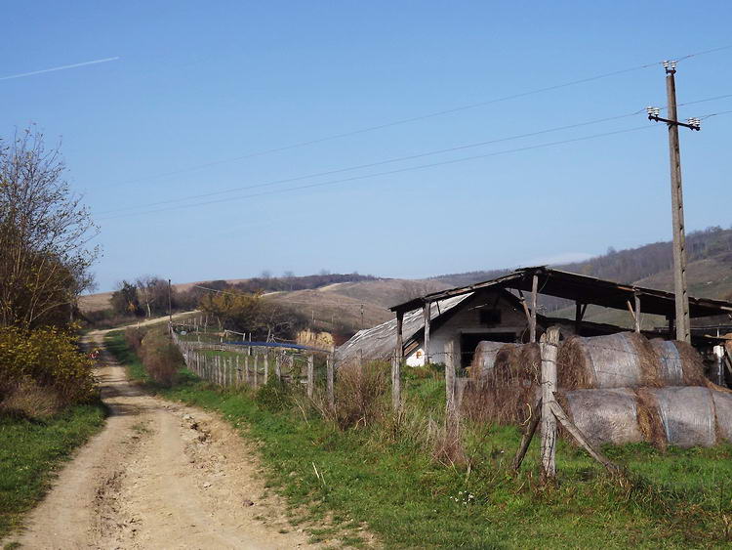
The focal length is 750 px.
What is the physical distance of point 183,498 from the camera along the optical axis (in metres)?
11.3

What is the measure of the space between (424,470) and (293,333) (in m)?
68.0

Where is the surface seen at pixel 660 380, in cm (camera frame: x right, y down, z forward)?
(597, 214, 1514)

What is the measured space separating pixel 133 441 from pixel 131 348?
4954 centimetres

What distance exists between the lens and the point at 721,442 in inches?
505

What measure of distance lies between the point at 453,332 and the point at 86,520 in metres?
23.2

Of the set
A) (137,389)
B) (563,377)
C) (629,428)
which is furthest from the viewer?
(137,389)

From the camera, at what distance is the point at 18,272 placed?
23.6m

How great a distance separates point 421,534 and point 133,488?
622 cm

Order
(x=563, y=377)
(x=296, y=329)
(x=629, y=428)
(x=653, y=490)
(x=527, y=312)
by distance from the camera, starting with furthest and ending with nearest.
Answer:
(x=296, y=329)
(x=527, y=312)
(x=563, y=377)
(x=629, y=428)
(x=653, y=490)

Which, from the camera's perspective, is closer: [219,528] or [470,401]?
[219,528]

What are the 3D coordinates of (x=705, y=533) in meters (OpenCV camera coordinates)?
(3.32, 2.53, 7.30)

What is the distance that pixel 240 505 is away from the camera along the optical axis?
10594mm

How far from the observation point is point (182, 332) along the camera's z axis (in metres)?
71.4

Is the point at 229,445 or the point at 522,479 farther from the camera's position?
the point at 229,445

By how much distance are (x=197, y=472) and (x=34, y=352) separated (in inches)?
363

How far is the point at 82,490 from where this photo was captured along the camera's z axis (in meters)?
11.6

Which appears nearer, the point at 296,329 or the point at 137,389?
the point at 137,389

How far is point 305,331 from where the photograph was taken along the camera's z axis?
73375mm

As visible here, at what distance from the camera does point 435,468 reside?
34.1ft

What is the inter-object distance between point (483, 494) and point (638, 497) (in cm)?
189

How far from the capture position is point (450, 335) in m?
31.8

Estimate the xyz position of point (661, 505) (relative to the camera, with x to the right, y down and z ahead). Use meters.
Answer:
(3.17, 2.48, 8.02)
